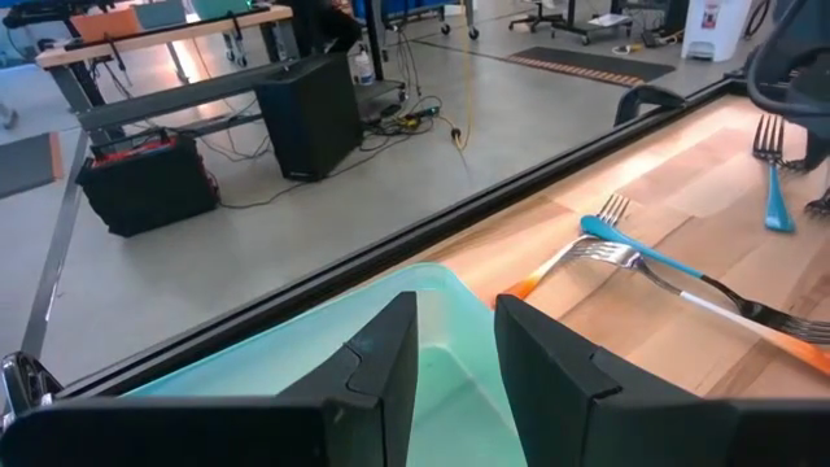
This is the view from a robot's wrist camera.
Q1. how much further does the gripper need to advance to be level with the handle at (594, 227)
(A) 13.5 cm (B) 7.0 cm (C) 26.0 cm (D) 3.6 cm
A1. (C)

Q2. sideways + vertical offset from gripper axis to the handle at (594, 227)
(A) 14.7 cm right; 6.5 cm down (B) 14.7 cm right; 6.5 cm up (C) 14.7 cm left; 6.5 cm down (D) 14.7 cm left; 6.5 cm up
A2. (A)

